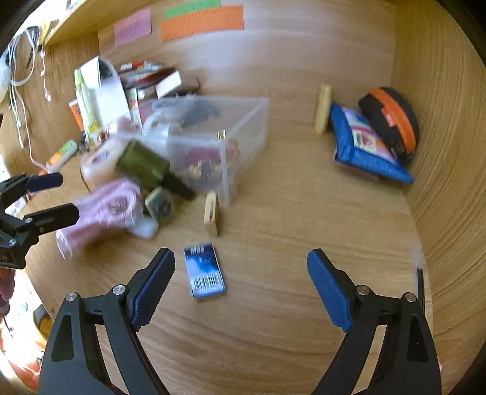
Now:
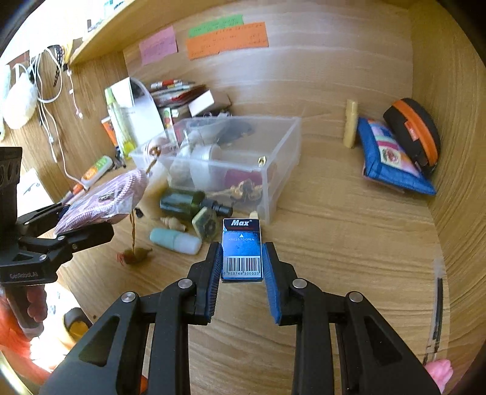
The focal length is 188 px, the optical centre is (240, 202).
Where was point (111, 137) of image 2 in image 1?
[78, 121]
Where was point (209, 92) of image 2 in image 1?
[177, 73]
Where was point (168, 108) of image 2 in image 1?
[134, 90]
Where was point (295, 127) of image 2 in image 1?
[262, 107]
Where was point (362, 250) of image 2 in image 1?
[332, 237]
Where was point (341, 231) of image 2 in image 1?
[308, 217]
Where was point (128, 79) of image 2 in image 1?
[96, 59]
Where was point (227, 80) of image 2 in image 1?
[197, 63]
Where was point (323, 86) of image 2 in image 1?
[296, 71]
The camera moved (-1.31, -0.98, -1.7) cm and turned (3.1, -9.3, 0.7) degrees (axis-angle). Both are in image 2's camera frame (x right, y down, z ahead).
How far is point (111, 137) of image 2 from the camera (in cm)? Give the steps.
In image 1: (78, 121)
Lens distortion: too large to triangulate
Depth by eye ≈ 45.6 cm
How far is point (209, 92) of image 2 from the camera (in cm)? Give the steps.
In image 1: (177, 73)
Lens distortion: too large to triangulate
Depth by eye ≈ 35.6 cm
